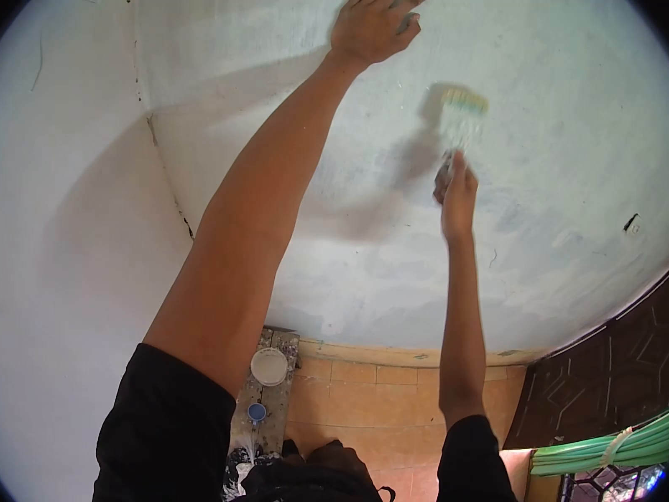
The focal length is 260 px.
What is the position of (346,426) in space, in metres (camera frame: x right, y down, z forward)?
(0.078, 1.056, 1.294)

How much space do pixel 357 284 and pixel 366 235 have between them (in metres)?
0.229

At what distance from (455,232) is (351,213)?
0.260 metres

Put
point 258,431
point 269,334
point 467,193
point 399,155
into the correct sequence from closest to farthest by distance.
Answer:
point 467,193 < point 399,155 < point 258,431 < point 269,334

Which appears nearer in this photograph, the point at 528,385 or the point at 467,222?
the point at 467,222

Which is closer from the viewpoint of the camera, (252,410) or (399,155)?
(399,155)

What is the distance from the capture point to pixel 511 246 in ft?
1.865

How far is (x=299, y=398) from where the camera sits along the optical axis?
1.347m

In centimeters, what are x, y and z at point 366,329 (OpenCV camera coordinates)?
(14.3, 35.1, 111.6)

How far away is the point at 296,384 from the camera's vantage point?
4.559 feet

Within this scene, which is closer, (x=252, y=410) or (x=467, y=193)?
(x=467, y=193)

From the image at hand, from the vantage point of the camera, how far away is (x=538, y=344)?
3.883ft

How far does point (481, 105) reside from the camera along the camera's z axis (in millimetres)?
284

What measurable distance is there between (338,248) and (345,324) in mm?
517

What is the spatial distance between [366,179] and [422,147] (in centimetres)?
12.6

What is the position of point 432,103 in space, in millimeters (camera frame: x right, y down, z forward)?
(156, -234, 338)

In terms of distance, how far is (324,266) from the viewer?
722 millimetres

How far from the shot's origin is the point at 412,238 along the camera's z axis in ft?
1.971

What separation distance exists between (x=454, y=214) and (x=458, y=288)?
0.106 metres

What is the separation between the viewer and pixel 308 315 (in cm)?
99.5

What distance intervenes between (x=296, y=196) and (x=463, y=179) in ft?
0.831

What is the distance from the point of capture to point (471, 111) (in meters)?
0.292

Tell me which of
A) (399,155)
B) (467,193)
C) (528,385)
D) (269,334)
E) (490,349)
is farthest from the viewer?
(528,385)
